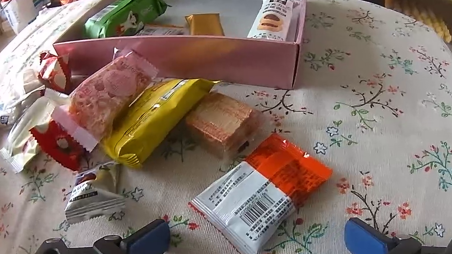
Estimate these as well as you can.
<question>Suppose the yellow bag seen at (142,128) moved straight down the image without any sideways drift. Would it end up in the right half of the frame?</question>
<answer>no</answer>
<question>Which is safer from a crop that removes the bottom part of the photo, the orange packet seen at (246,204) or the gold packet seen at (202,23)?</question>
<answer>the gold packet</answer>
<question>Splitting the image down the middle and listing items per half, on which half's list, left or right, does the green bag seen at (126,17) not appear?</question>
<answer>right</answer>
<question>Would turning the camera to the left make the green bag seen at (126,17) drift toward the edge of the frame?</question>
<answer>no</answer>
